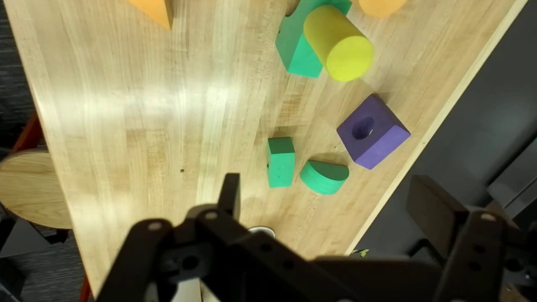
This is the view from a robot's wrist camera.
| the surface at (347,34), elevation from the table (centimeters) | 14.3 |
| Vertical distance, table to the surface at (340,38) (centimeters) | 14.5 |
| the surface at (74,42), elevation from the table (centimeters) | 0.0 |
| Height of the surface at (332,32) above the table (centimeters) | 13.1 |
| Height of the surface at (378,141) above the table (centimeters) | 7.8 |
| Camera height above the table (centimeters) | 36.7 |
